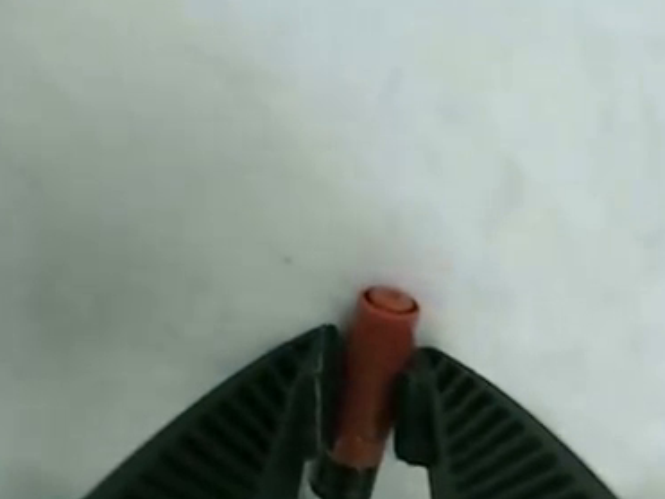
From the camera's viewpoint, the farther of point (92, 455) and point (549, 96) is point (92, 455).
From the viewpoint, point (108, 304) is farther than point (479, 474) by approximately 1.3 in.
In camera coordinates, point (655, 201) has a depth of 4.7 in.
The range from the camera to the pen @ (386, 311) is 5.0 in.
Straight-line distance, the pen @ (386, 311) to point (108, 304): 1.8 in.
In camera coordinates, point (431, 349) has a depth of 5.1 in.
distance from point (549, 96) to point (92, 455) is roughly 3.9 in
